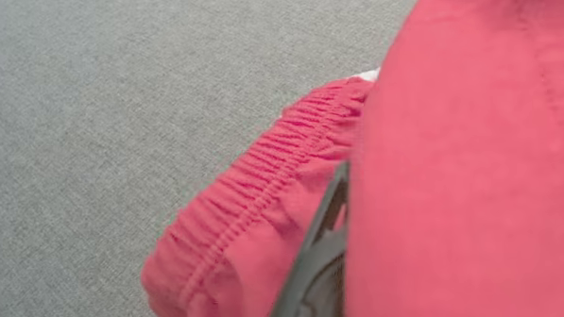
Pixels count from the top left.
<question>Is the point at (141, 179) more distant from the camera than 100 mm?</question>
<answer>yes</answer>
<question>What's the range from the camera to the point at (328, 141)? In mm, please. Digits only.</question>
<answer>132</answer>
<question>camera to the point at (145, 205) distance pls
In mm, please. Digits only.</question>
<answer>203</answer>
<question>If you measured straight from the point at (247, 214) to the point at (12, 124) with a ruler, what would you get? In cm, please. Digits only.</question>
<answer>18.1</answer>
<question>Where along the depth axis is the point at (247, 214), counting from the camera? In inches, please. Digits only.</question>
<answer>4.9</answer>
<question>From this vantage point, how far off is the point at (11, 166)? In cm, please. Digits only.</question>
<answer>23.4</answer>
